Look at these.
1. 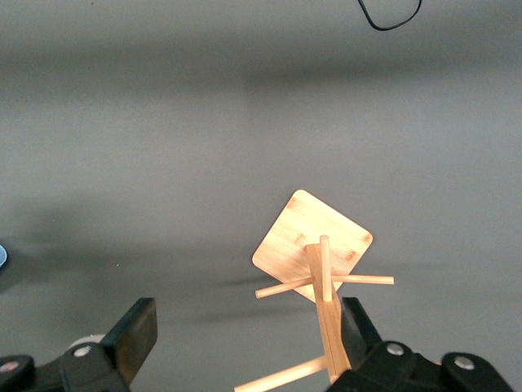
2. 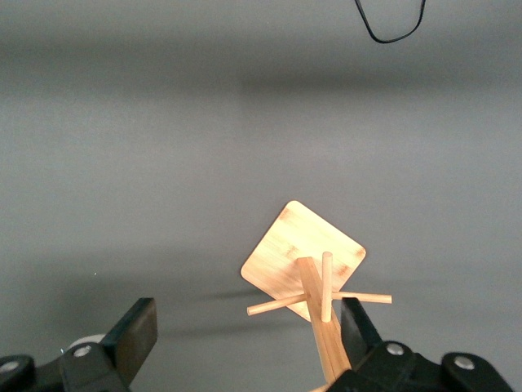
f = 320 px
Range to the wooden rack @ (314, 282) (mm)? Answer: 428 mm.
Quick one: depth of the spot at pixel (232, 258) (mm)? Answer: 553 mm.
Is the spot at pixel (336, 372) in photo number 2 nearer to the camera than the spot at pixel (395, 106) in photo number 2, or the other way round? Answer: The spot at pixel (336, 372) in photo number 2.
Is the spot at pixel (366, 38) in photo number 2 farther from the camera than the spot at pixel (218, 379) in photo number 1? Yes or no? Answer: No.
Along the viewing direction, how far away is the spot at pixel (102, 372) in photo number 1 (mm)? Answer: 91 mm.
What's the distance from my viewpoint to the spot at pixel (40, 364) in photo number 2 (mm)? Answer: 576 mm.
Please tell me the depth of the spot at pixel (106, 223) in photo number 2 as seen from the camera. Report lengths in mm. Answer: 550 mm.
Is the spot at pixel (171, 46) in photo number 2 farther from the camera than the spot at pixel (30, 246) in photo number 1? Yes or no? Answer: No.
